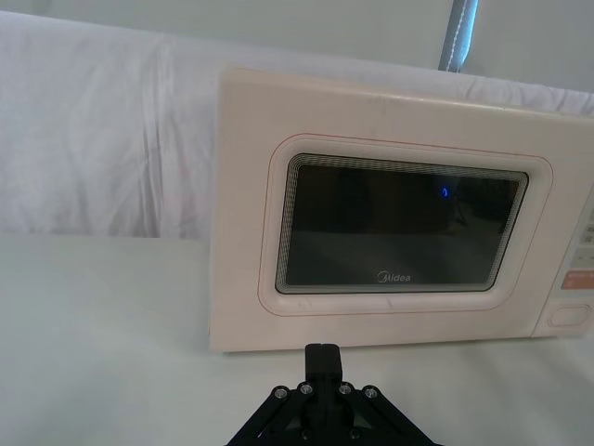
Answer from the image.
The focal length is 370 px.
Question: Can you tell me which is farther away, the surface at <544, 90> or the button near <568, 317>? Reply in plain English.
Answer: the surface at <544, 90>

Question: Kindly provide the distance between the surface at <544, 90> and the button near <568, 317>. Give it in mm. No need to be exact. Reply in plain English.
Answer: Roughly 489 mm.

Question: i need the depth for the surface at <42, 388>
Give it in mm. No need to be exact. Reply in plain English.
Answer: That's 296 mm.

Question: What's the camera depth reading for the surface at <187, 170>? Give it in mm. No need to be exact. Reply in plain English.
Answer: 617 mm or so.

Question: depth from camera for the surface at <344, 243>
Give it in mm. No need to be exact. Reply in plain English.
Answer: About 322 mm from the camera.

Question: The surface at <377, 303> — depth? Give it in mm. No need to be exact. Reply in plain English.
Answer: It's 349 mm away.

